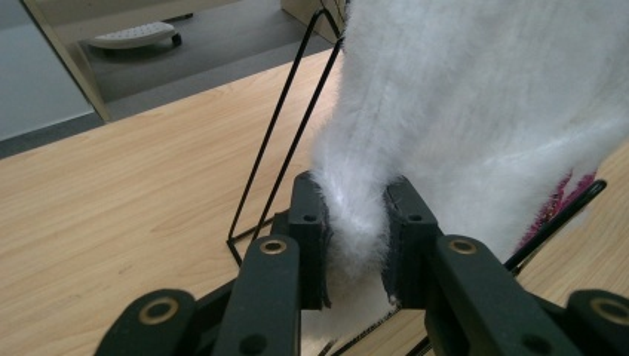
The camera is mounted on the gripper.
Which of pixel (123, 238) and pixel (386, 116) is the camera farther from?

Pixel (123, 238)

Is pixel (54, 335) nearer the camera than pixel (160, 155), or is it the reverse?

Pixel (54, 335)

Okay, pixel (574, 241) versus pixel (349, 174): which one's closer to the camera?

Pixel (349, 174)

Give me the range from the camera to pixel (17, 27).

Around 0.969 m

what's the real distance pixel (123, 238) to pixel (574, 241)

Around 0.403 m

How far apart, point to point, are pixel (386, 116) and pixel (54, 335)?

Around 0.292 m

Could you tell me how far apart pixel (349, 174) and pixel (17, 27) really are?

Around 1.345 m

